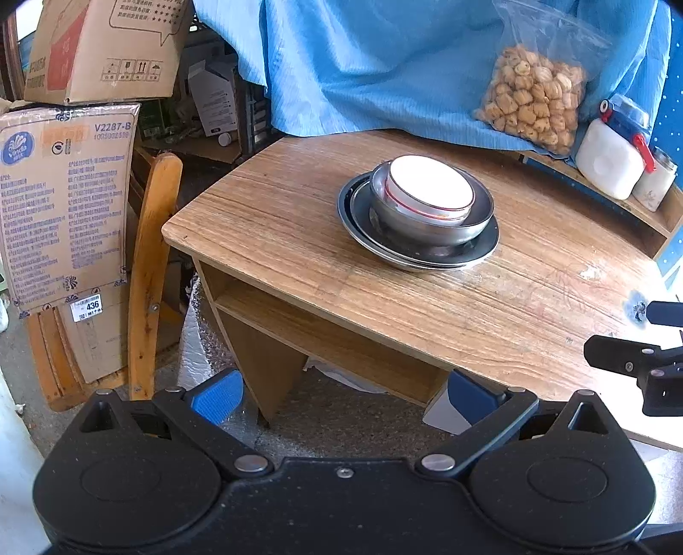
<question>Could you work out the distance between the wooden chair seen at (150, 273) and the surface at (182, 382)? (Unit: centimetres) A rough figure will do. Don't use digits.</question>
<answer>Twenty-two centimetres.</answer>
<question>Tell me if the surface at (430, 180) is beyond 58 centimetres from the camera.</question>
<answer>No.</answer>
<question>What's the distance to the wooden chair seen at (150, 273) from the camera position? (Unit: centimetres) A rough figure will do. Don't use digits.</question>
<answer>Forty-three centimetres.</answer>
